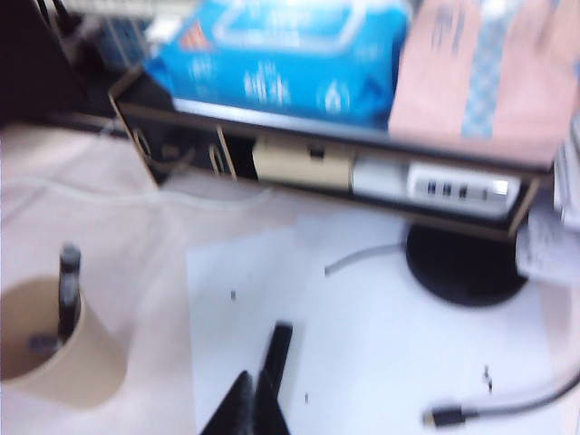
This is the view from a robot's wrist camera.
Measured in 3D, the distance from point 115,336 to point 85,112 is 34.0 centimeters.
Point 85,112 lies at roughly 55.1 centimeters from the camera.
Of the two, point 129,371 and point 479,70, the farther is point 129,371.
